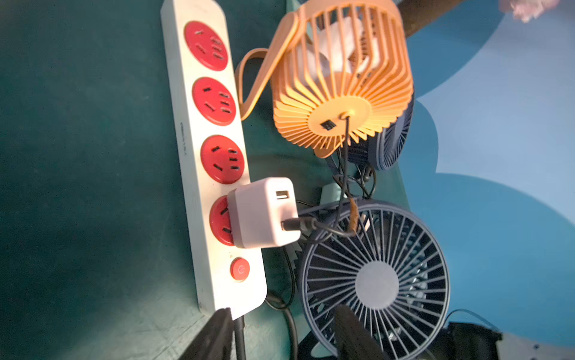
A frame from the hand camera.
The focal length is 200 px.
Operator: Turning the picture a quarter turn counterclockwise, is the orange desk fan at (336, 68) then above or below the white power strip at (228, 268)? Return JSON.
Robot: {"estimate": "above"}
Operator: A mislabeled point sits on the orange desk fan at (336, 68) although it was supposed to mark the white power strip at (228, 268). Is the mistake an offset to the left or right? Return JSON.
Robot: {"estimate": "right"}
